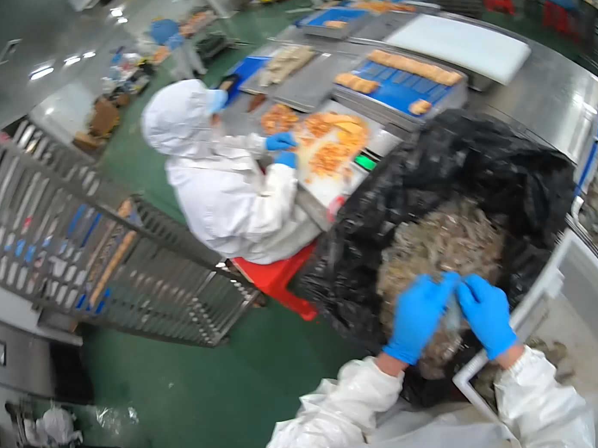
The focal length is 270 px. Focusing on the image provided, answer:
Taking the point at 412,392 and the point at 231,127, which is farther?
the point at 231,127

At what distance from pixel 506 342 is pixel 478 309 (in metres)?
0.07

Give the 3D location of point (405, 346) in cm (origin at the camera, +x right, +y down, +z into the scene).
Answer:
(14.8, 17.1, 32.1)

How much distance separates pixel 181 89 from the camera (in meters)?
0.57

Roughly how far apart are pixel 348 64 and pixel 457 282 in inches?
45.15

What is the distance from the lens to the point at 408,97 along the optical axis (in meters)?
0.82

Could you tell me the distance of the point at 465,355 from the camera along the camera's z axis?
0.37 meters

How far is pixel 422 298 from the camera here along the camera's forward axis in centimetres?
33.7

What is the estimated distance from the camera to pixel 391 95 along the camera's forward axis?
0.87 meters

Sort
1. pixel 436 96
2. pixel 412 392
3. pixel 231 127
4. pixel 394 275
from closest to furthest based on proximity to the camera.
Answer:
pixel 412 392, pixel 394 275, pixel 436 96, pixel 231 127

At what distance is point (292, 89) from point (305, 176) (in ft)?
2.06

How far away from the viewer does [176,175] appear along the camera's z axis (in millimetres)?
746

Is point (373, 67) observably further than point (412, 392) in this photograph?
Yes

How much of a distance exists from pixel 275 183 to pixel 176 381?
6.834ft

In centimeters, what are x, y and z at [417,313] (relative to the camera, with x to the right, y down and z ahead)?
(16.7, 12.7, 33.1)

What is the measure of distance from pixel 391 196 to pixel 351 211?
107mm

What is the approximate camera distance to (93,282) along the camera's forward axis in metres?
0.85

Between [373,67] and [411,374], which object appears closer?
[411,374]

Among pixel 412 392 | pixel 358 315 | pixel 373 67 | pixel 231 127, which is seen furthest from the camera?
pixel 231 127

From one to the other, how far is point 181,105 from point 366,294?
2.108 feet

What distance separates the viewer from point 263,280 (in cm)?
115.5

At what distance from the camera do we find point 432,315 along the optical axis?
1.061 feet

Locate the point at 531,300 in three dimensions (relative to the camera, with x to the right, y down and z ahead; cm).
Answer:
(42.4, 14.1, 32.8)
